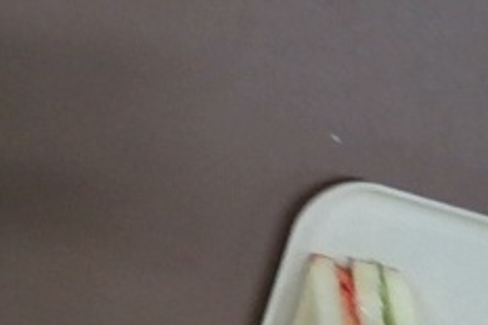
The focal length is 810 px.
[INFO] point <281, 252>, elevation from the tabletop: 0.000 metres
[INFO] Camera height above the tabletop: 0.390 metres
